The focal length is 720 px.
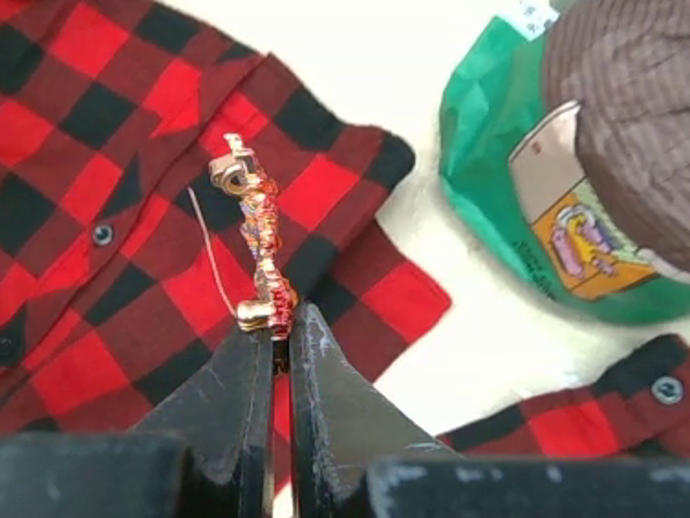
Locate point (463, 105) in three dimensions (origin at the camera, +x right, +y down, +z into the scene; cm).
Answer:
(6.0, -7.9, 37.0)

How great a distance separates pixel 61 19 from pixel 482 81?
0.888 ft

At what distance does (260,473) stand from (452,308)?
12.52 inches

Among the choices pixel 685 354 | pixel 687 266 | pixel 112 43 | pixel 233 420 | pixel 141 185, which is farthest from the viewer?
pixel 112 43

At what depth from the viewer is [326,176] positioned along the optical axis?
0.396 metres

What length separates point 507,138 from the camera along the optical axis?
332 mm

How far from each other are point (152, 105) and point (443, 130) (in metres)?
0.174

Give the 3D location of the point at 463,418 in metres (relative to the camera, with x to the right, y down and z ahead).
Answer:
(0.059, 0.079, 0.368)

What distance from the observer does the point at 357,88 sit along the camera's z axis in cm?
42.6

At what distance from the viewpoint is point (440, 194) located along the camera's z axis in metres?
0.403

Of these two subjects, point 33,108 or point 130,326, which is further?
point 33,108

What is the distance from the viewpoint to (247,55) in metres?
0.428

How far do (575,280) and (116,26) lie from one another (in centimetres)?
31.5

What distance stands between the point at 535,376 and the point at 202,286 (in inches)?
6.89

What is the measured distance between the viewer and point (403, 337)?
1.239 ft

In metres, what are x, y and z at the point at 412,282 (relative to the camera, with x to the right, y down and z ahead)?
(0.035, 0.012, 0.384)

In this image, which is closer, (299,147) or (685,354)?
(685,354)

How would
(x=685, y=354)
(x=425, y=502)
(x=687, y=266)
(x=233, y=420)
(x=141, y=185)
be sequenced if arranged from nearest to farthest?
(x=425, y=502) → (x=233, y=420) → (x=687, y=266) → (x=685, y=354) → (x=141, y=185)

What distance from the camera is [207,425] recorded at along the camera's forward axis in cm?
8.3

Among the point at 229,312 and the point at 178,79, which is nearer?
the point at 229,312

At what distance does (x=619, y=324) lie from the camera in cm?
37.8

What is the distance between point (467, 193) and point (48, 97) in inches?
10.33

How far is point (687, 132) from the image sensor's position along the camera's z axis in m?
0.274
